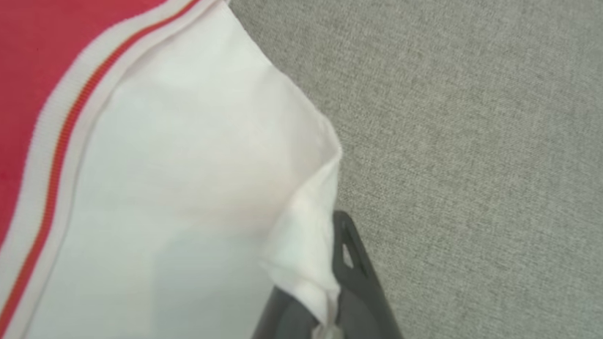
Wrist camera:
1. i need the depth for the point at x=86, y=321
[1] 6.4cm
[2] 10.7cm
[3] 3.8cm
2
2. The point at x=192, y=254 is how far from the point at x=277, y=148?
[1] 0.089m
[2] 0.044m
2
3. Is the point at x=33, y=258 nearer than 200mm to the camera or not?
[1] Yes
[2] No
1
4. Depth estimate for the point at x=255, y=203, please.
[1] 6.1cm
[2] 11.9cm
2
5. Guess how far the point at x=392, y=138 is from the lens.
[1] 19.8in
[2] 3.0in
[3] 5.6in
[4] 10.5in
3
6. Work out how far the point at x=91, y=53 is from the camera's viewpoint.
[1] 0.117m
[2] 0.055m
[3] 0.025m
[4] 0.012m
1
